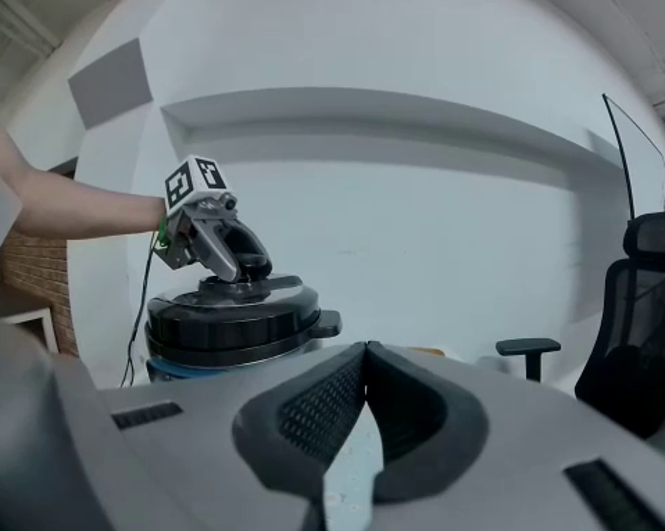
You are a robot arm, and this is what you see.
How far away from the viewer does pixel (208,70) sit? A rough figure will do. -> About 0.43 m from the camera.
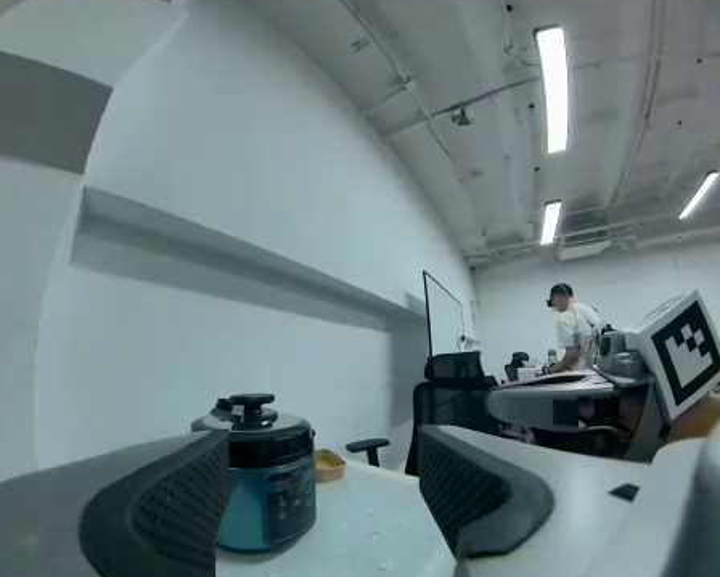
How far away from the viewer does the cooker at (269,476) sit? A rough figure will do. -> About 0.29 m from the camera.
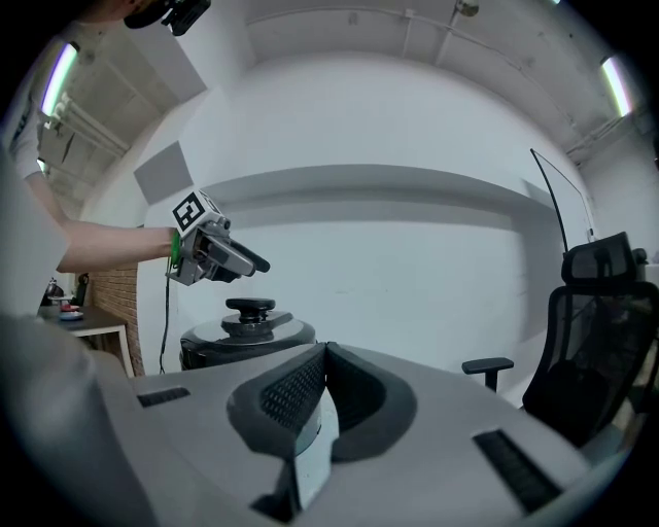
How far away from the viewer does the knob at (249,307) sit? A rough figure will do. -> About 0.25 m from the camera.
